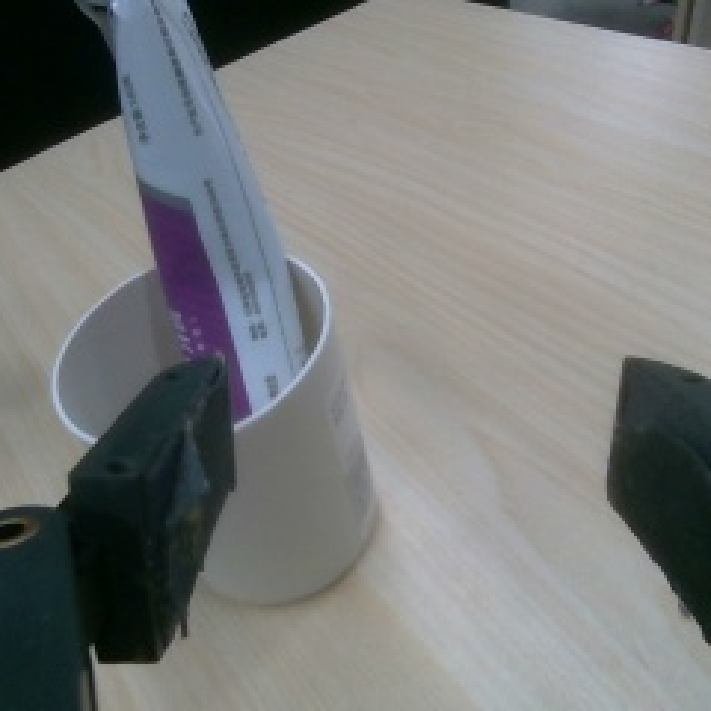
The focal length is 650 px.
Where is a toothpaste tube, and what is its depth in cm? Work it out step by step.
Pixel: (217, 247)
Opposite edges: (146, 213), (255, 182)
Size in the image = √((255 − 146)² + (213 − 182)²) = 113 px
Physical size ≈ 3.0 cm
Distance = focal length × physical size ÷ size in the image = 650 × 3.0 ÷ 113 = 17.3 cm
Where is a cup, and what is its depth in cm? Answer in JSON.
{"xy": [297, 522], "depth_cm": 18.6}
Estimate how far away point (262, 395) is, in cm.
18.8
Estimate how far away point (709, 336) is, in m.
0.268
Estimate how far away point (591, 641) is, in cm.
19.5
